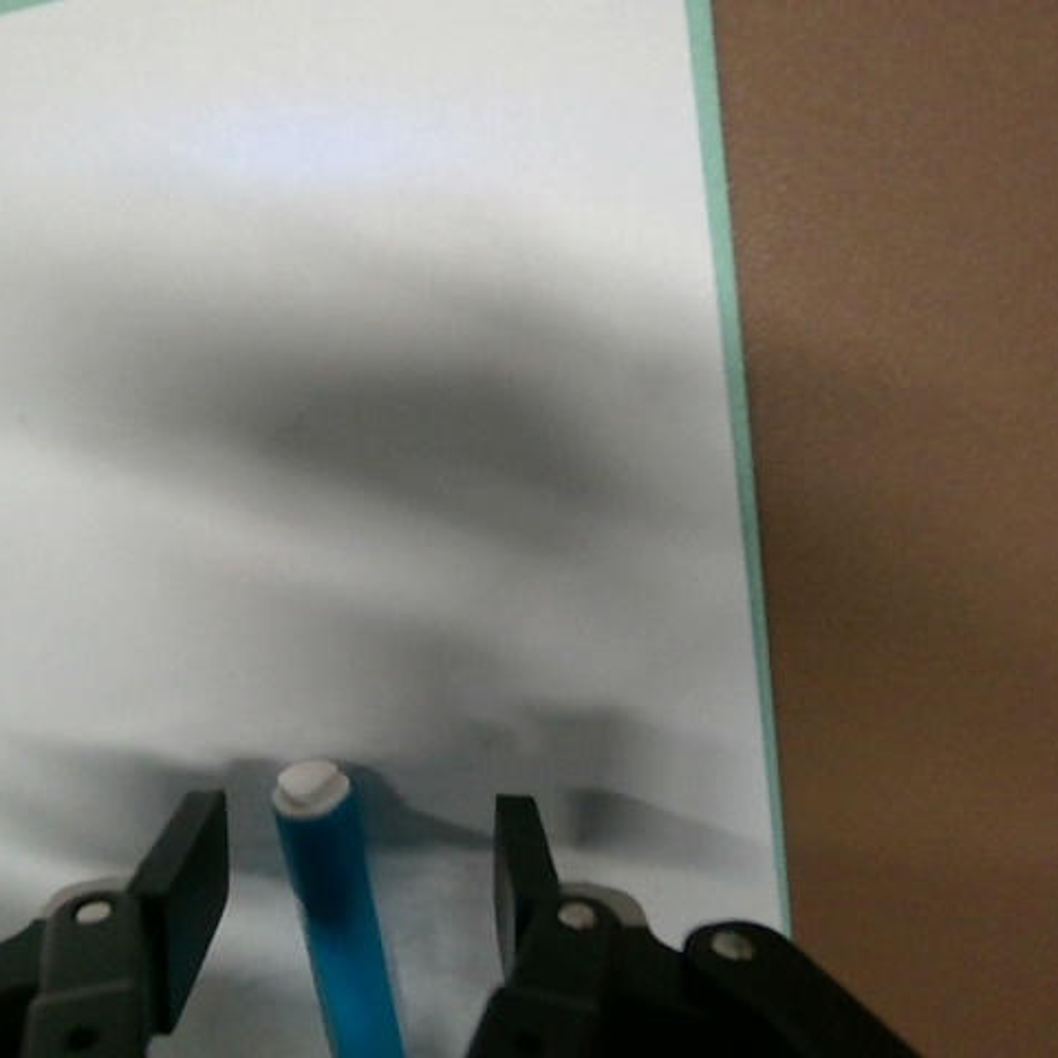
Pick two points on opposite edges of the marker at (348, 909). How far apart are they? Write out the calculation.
Physical size: about 1.4 cm
Endpoints: (303, 918), (374, 905)
Size in pixels = sqrt((374 - 303)^2 + (918 - 905)^2) = 72 px
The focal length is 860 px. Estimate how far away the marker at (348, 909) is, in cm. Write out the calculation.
Distance = focal length * physical size / size in pixels = 860 * 1.4 / 72 = 16.7 cm
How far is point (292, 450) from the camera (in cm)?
15.6
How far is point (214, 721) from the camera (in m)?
0.171
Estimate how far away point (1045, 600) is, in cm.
15.8
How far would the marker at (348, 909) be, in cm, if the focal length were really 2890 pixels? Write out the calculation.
Distance = focal length * physical size / size in pixels = 2890 * 1.4 / 72 = 56.2 cm
